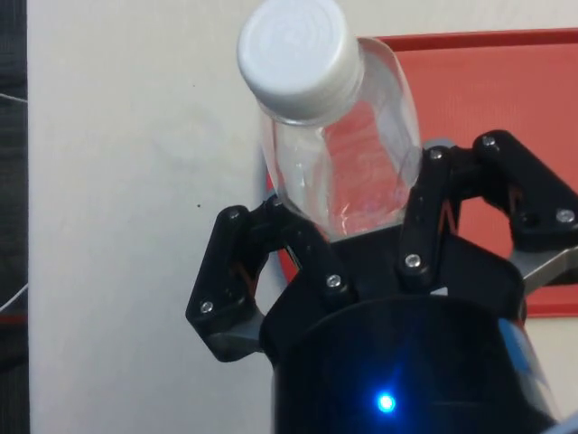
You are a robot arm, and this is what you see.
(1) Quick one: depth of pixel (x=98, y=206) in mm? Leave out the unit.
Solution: 530
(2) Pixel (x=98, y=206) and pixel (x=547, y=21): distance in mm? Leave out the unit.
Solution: 456
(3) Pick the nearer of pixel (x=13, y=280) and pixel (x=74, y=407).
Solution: pixel (x=74, y=407)
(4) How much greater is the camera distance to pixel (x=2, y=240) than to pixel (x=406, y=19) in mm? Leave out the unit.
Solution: 883
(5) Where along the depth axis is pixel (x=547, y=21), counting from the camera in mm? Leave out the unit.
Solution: 514
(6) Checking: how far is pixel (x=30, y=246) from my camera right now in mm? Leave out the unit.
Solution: 533
